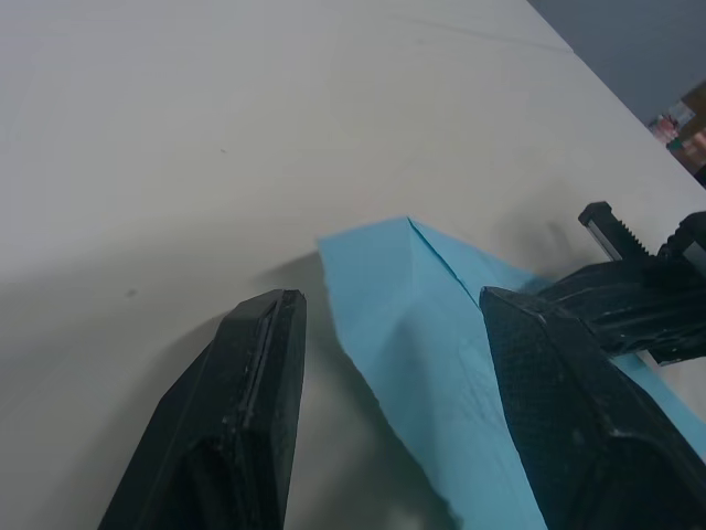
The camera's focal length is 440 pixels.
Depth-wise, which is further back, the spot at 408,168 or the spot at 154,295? spot at 408,168
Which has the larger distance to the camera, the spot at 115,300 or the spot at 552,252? spot at 552,252
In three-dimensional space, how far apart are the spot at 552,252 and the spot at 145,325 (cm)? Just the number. 17.9
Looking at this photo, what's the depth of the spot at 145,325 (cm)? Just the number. 9.2
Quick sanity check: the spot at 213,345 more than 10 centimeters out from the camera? no
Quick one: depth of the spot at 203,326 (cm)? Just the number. 9.8
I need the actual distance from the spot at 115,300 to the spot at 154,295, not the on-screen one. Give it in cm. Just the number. 0.8
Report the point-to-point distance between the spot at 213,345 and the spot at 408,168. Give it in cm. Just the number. 12.9
